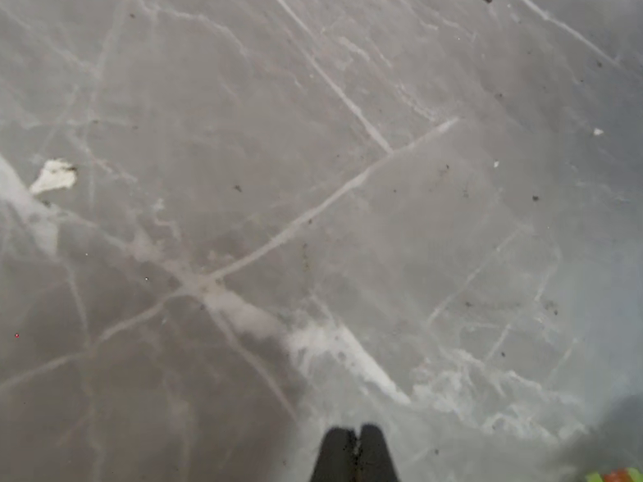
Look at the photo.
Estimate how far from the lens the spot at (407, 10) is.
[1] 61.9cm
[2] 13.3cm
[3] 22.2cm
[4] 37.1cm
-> 2
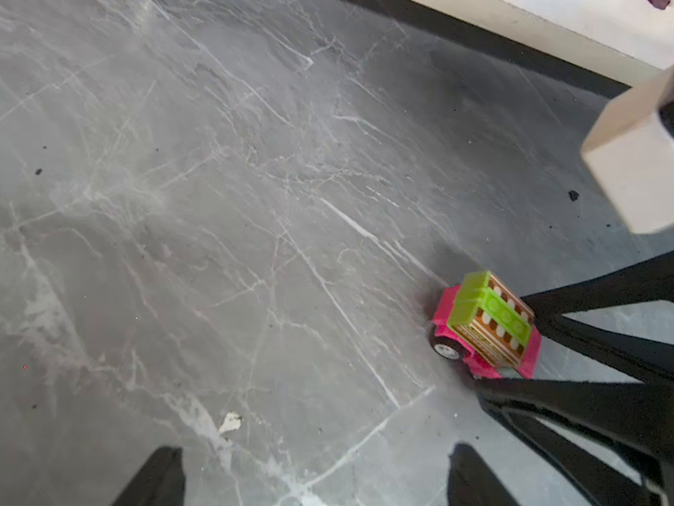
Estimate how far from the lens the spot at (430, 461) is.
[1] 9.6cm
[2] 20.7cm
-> 2
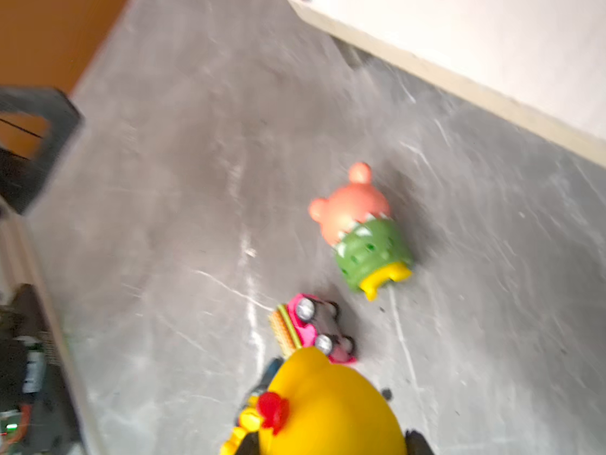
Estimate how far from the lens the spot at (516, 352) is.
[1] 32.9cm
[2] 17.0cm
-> 2
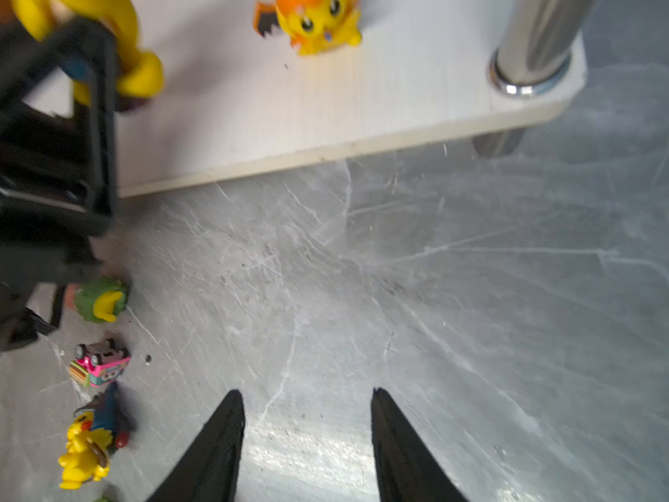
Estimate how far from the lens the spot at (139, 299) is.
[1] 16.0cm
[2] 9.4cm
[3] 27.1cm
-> 3
